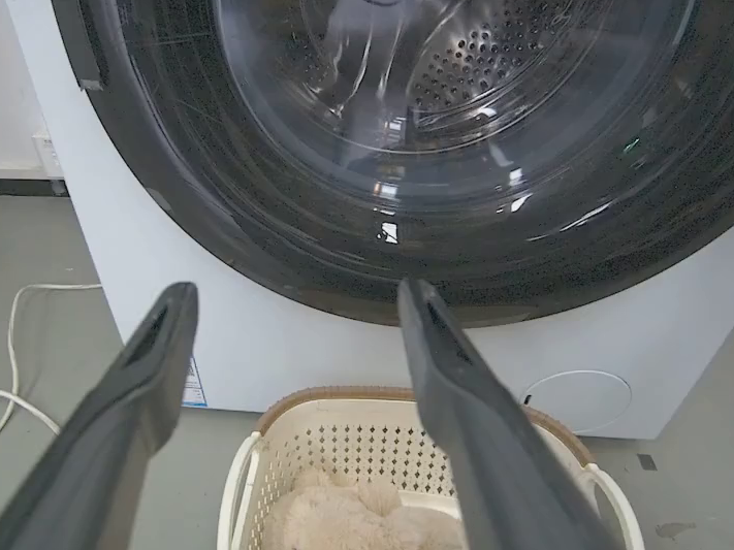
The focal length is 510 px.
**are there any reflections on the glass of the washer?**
yes, there are several bright reflections on the shiny glass.

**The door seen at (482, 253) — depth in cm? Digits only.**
40.1

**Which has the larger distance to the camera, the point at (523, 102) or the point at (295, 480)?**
point at (295, 480)

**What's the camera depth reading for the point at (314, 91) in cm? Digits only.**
39.6

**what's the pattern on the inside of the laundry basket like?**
rows of small holes

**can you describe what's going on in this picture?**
a gripper with two dark grey fingers is in front of a white front-loading washing machine with a round, dark-rimmed door. below it on the grey floor is a cream basket with something fluffy and beige inside. a white cable lies on the floor off to the left.

